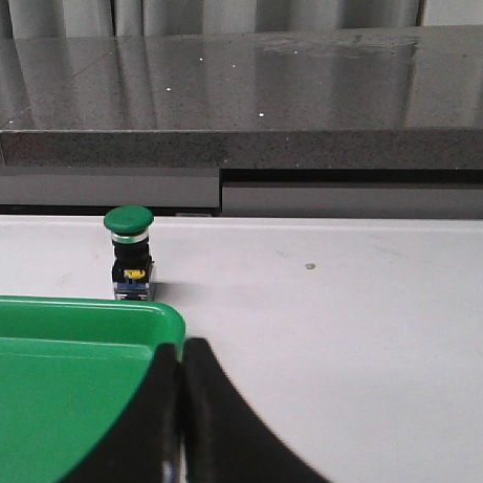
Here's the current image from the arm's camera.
Q1. Does the green button @ (129, 248) appear on the left or right relative to the tool tip? Answer in a sentence.
A1. Pretty sure it's left.

Q2. how far away is the green button @ (129, 248) from the camera in this shot
Round it. Tell me briefly.
A2. 39 centimetres, roughly.

